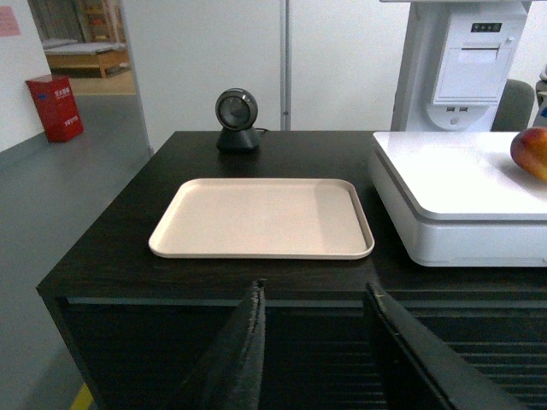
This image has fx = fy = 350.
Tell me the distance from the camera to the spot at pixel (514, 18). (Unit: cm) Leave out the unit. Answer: 55.8
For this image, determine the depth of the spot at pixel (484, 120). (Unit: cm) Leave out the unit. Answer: 68.1
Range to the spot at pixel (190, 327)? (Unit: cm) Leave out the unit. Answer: 42.3
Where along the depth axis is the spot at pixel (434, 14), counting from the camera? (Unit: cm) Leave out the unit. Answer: 58.0
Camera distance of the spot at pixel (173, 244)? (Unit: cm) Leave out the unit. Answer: 46.8
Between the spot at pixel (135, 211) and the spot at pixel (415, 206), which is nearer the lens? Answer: spot at pixel (415, 206)
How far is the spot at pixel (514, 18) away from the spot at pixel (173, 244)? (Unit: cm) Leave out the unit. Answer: 64.5
